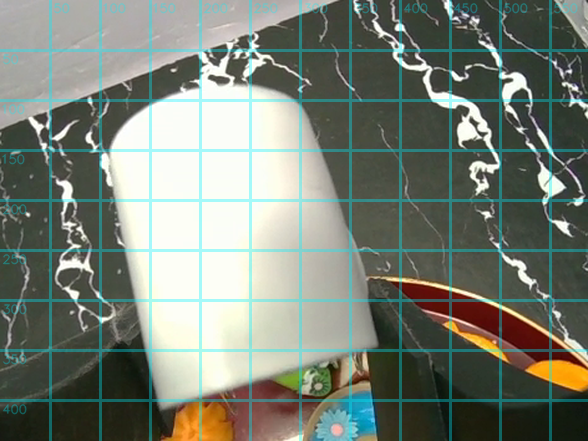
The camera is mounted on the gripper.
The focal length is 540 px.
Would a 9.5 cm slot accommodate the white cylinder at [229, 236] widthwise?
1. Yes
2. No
1
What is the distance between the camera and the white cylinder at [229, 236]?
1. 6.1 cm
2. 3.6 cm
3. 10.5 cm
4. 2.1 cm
3
